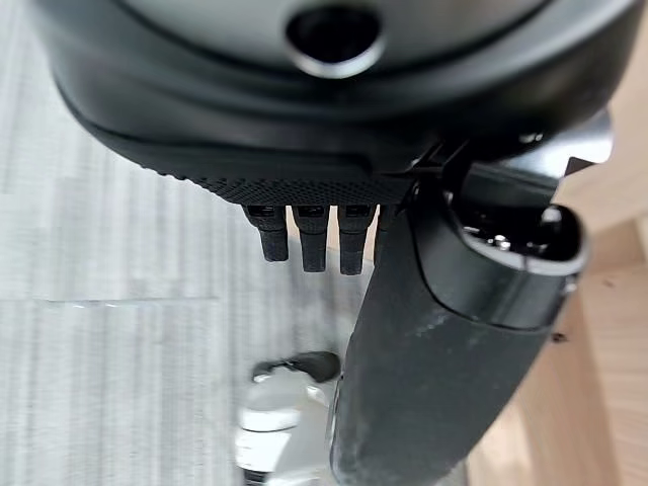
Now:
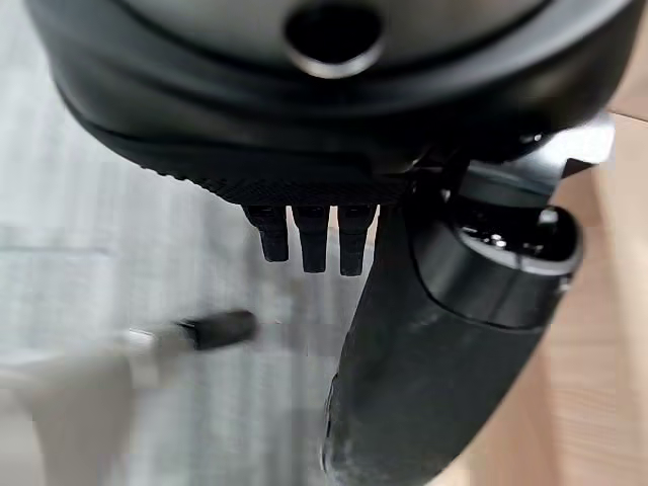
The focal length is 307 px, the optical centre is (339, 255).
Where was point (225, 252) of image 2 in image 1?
[310, 292]
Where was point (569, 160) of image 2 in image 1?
on the gripper
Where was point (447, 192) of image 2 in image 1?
on the gripper
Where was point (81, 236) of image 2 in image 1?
[194, 285]
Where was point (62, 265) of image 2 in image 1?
[182, 311]
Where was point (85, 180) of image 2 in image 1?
[193, 236]
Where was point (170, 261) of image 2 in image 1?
[267, 303]
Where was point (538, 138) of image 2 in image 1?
on the gripper
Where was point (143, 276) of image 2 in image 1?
[246, 317]
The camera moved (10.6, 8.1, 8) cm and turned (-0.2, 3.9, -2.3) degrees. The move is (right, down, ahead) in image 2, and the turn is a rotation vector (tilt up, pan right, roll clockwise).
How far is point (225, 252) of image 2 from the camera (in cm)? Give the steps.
Same point in image 1: (310, 292)
Lens distortion: small
Corrected for the turn = (310, 292) rotated by (0.2, -3.9, 2.3) degrees = (287, 290)
Disparity in x = 287 − 225 = 62 px
Pixels from centre = 287 − 339 = -52 px
Depth = (focal length × move right − pixels from centre × move ahead) / disparity = (307 × 10.6 − (-52) × 8) / 62 = (3254.2 − (-416)) / 62 = 3670.2 / 62 = 59.2 cm
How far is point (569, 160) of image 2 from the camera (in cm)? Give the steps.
Same point in image 1: it moves with the camera, so can't triangulate
Estimated depth ≈ 5.4 cm
